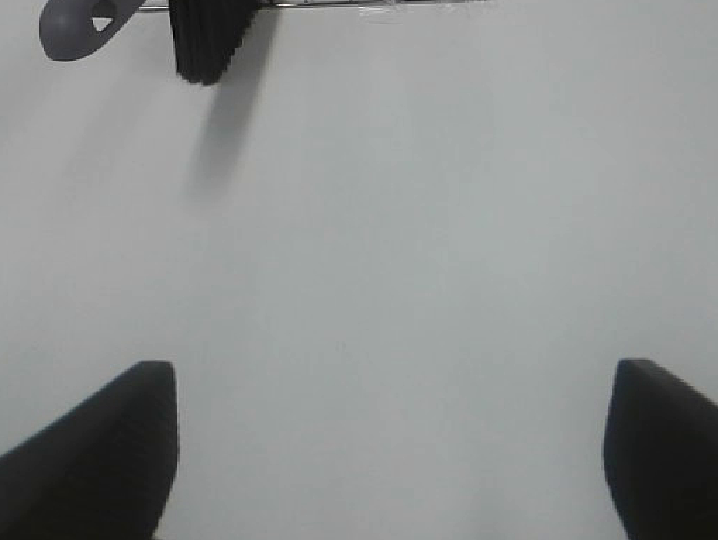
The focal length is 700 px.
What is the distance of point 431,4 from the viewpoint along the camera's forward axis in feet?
1.81

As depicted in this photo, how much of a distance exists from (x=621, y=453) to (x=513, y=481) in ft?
0.77

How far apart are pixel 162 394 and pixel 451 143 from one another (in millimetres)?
377

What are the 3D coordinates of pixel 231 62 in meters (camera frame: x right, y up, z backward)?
(-0.096, 0.156, -0.527)

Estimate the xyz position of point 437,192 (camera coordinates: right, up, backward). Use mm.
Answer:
(49, 49, -440)

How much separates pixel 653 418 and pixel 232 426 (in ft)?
0.95

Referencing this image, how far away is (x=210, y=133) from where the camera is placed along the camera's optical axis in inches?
19.10

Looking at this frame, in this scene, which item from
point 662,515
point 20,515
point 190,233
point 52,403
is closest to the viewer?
point 20,515

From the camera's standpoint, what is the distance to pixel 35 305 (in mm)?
415

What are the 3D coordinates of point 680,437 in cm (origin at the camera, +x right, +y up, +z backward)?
(4.3, -2.2, -9.4)

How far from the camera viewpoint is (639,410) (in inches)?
4.21

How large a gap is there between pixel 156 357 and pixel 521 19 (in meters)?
0.37

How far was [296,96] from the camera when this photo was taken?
0.50 m

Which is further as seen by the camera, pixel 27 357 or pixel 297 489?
pixel 27 357

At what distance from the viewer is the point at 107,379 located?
38.5 cm

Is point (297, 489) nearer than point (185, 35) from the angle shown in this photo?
Yes

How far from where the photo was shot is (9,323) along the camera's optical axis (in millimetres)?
409

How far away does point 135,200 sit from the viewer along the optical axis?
45.5 centimetres

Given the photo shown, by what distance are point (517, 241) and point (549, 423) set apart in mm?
112

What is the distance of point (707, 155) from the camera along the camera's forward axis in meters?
0.44

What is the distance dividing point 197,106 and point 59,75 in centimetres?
11.5

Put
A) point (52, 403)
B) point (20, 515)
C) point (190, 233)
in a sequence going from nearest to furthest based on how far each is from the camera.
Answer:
point (20, 515) → point (52, 403) → point (190, 233)
